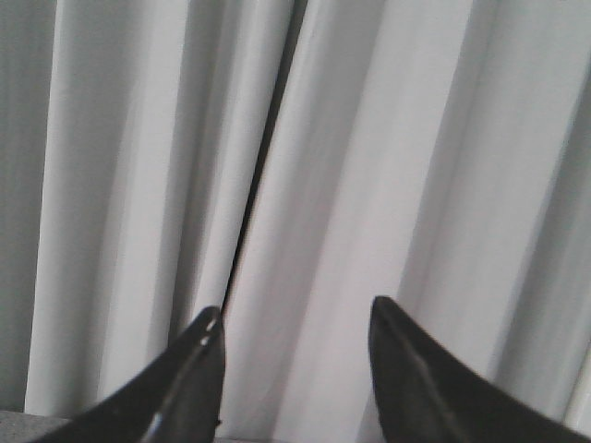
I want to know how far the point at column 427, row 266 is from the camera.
About 65.9 centimetres.
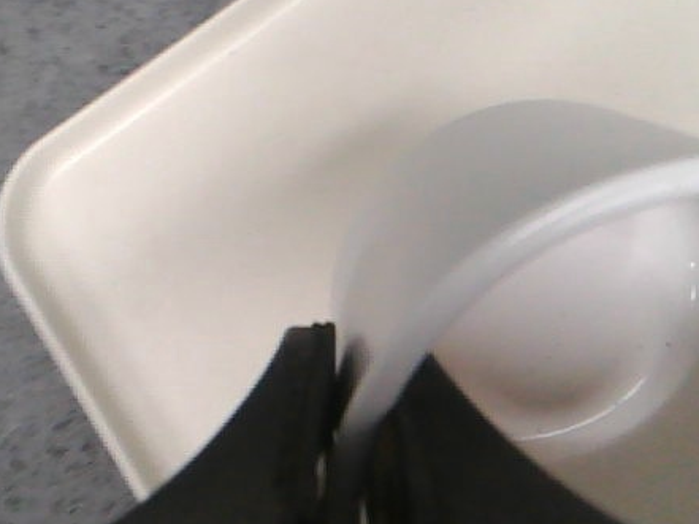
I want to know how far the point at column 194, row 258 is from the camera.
About 27.3 centimetres.
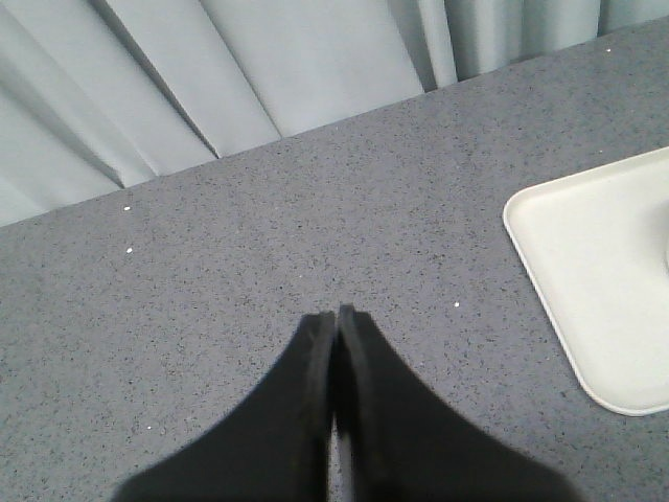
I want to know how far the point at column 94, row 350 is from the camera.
About 53.6 centimetres.
